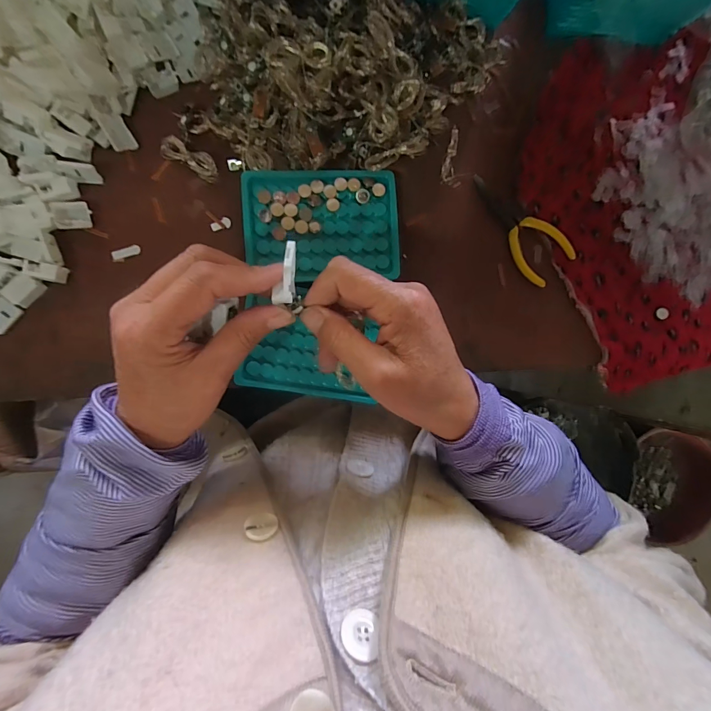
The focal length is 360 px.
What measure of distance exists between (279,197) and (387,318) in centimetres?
17.6

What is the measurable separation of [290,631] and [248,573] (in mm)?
42

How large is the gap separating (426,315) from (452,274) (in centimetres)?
16.8

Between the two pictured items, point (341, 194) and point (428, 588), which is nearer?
point (428, 588)

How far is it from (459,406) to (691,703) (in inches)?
6.52

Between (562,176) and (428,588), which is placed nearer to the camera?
(428,588)

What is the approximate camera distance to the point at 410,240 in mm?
342

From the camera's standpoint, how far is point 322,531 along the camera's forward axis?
0.250m

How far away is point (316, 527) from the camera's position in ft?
0.830

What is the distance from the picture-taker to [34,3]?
0.270 m

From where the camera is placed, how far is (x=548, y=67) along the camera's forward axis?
35.0cm

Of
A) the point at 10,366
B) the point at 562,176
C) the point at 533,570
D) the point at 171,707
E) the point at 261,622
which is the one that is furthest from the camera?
the point at 562,176

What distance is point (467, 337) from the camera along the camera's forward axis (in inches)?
14.26

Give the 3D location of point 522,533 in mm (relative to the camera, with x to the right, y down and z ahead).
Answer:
(127, 136, 271)

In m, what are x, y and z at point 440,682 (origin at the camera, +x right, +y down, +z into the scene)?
(0.042, 0.162, 0.176)

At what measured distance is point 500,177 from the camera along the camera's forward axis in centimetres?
34.5

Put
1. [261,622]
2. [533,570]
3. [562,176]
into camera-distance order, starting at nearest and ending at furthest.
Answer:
[261,622]
[533,570]
[562,176]

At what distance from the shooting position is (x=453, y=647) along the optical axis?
185 millimetres

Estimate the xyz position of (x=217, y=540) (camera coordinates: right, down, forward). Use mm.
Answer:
(-91, 122, 235)

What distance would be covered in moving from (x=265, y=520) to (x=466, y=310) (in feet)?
0.855

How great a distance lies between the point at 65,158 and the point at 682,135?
1.907ft

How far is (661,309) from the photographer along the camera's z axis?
362mm
